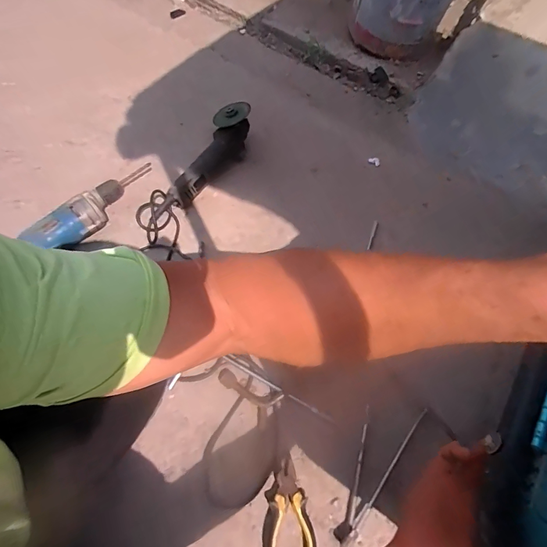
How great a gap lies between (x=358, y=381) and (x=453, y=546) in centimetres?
35.8

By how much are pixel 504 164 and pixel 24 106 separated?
129.0 cm

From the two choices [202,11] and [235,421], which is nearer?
[235,421]

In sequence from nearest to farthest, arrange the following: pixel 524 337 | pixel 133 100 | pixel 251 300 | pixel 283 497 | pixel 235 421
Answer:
pixel 524 337 < pixel 251 300 < pixel 283 497 < pixel 235 421 < pixel 133 100

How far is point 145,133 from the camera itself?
1.014m

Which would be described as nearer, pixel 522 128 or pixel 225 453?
pixel 225 453

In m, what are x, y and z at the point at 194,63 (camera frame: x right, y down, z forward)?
(-0.243, -0.647, 1.152)

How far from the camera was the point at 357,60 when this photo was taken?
1.187m

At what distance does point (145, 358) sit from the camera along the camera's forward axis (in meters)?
0.237

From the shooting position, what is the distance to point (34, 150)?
940 mm

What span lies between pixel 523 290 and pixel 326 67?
1.199 meters

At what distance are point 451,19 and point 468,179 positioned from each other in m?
0.791

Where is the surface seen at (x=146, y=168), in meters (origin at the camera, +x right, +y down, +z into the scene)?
(-0.308, -0.258, 0.920)

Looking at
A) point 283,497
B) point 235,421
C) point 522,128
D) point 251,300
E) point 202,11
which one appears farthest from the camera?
point 202,11

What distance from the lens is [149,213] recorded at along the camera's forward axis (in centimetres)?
88.2

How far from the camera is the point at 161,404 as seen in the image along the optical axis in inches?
26.82

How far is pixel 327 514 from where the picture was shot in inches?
24.34

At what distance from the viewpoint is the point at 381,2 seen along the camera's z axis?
106.7cm

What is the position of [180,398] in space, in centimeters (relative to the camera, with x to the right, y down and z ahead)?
(-16.6, 22.2, 68.7)

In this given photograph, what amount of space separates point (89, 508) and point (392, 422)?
50.8cm

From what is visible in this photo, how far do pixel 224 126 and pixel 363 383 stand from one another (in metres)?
0.661

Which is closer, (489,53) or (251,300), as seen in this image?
(251,300)

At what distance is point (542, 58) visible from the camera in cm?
108.5
